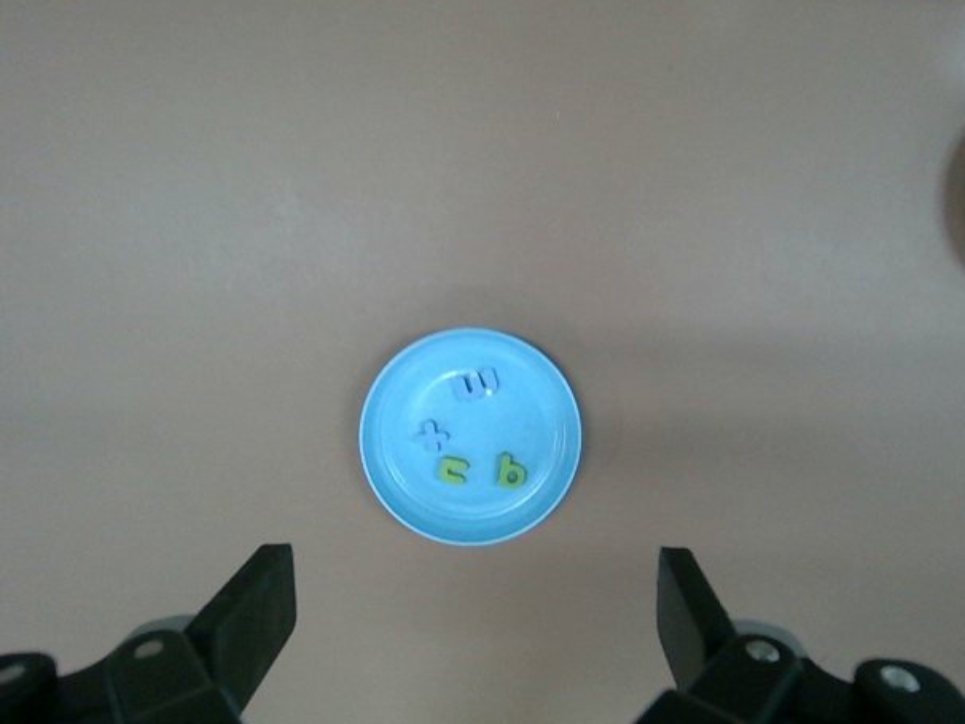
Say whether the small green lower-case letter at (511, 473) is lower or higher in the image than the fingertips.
higher
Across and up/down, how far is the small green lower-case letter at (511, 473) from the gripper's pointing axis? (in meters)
right: 0.007 m, then down: 0.091 m
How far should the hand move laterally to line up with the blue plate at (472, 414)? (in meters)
left: 0.030 m
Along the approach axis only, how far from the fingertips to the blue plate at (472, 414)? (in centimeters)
40.9 cm
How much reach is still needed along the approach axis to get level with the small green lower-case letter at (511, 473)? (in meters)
0.410 m
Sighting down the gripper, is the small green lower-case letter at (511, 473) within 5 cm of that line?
no
